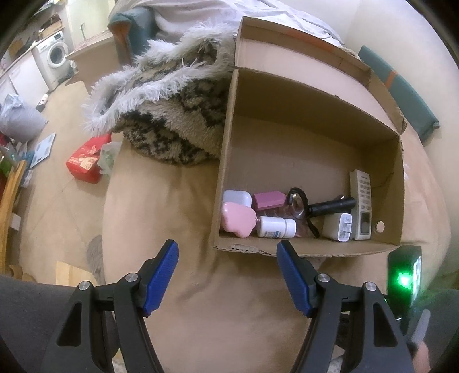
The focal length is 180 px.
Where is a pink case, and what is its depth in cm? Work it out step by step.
Position in the image: (238, 218)
Edge pixels: (234, 232), (241, 205)
Size in the image = sqrt((241 - 234)^2 + (232 - 205)^2) = 28 px
Actual size ≈ 3.1 cm
Depth = focal length * actual size / size in the image = 180 * 3.1 / 28 = 19.9 cm
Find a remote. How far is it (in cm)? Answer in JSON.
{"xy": [361, 189], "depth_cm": 24.0}
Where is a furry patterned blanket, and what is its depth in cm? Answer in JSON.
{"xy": [168, 101], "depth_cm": 21.4}
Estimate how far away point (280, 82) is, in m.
0.16
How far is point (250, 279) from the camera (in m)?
0.21
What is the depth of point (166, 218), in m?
0.23
